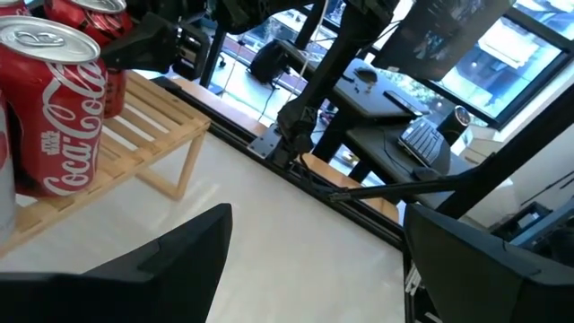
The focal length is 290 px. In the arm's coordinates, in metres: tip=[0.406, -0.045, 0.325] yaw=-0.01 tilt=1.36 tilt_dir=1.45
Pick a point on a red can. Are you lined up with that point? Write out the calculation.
Red can: pixel (54, 107)
Going straight down, the gripper lands: below the picture
Error right in the picture ~ -0.144 m
Error up in the picture ~ 0.089 m
Picture right, in the arm's axes = (cos(yaw), sin(yaw)) = (cos(-0.01), sin(-0.01)) = (1.000, -0.010)
Picture up, in the arm's axes = (-sin(yaw), cos(yaw)) = (0.010, 1.000)
Move = error right * picture right + error up * picture up = -0.144 * (1.000, -0.010) + 0.089 * (0.010, 1.000) = (-0.143, 0.090) m
Target = tip + move = (0.406, -0.045) + (-0.143, 0.090) = (0.263, 0.045) m
Distance to move = sqrt((-0.143)**2 + 0.090**2) = 0.169 m
Lined up (within 0.02 m)? 0.169 >= 0.02, so no
